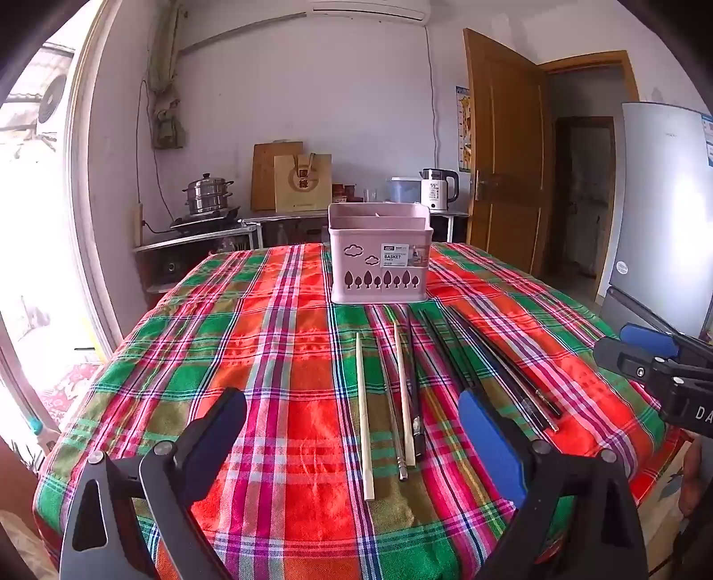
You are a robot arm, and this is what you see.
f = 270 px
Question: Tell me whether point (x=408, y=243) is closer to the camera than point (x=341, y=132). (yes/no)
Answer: Yes.

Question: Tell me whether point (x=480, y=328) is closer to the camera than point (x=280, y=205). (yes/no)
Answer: Yes.

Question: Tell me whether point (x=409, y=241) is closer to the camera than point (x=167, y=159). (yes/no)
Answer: Yes.

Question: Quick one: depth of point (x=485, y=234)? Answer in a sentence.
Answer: Point (x=485, y=234) has a depth from the camera of 1.45 metres.

